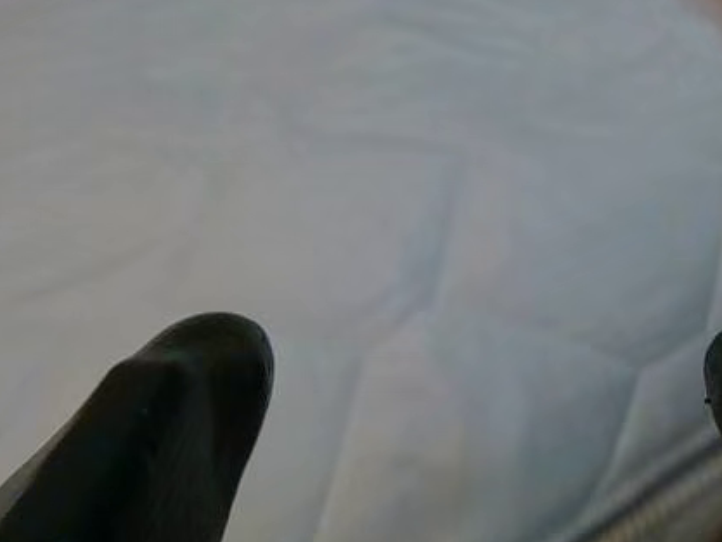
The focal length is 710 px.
Is distance camera to the point at [362, 115] smaller than 160mm? True or false?
Answer:
False
Is distance camera to the point at [412, 135] smaller than 850mm? True or false?
Answer:
True
Is distance camera to the point at [681, 277] smaller than 400mm? True or false?
Answer:
True
Is distance camera to the point at [513, 513] smaller than 200mm? True or false?
Answer:
False
Is distance camera to the point at [51, 172] smaller than 600mm? True or false?
Answer:
True
Is distance camera to the point at [501, 390] smaller than 400mm? True or false?
Answer:
True
Give the 3D distance separating the point at [513, 513] and the point at [563, 511].
Answer:
25mm
the camera and the point at [563, 511] less than 150mm apart? True or false?
Answer:
False
